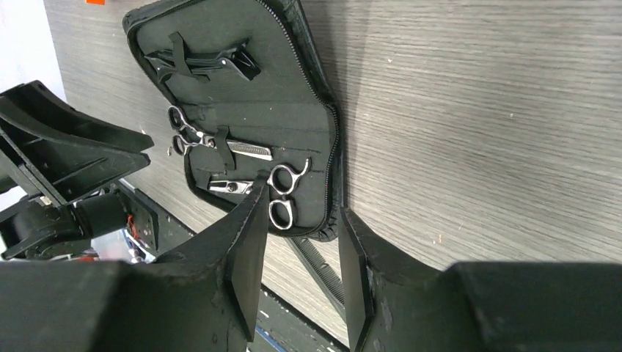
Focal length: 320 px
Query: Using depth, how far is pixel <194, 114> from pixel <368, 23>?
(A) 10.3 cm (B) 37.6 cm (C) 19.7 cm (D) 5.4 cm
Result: C
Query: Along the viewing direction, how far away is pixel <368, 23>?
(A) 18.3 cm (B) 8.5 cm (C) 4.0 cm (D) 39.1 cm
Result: A
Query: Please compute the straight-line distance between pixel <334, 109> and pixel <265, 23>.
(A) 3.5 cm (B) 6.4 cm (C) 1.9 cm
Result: B
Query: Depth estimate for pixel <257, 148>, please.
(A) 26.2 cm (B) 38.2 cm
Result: A
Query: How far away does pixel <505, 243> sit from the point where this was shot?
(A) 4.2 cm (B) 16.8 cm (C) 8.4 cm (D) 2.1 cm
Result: B
